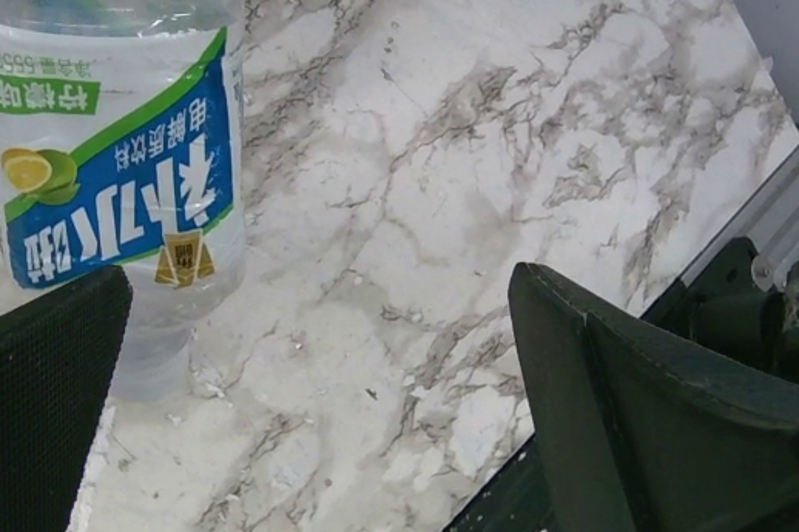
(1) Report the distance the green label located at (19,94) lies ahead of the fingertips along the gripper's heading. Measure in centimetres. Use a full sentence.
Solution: The axial distance from the jaws to the green label located at (19,94) is 2.7 centimetres.
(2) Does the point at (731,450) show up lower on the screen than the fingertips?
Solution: Yes.
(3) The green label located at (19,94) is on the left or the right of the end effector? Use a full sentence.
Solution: With respect to the fingers, the green label located at (19,94) is located on the left.
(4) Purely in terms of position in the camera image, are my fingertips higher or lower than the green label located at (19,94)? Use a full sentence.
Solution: In the camera image, the fingertips appear lower than the green label located at (19,94).
